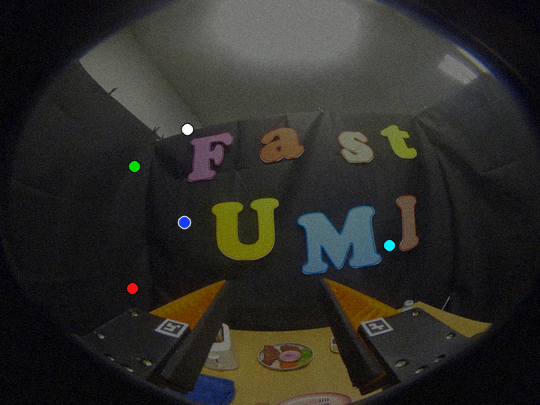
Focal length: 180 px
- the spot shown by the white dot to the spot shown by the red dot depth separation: 102.5 centimeters
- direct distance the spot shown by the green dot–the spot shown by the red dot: 68.1 centimeters
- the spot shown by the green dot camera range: 75.3 centimeters
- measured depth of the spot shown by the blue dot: 80.1 centimeters
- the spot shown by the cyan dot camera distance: 69.3 centimeters
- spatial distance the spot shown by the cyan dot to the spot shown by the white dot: 195.5 centimeters
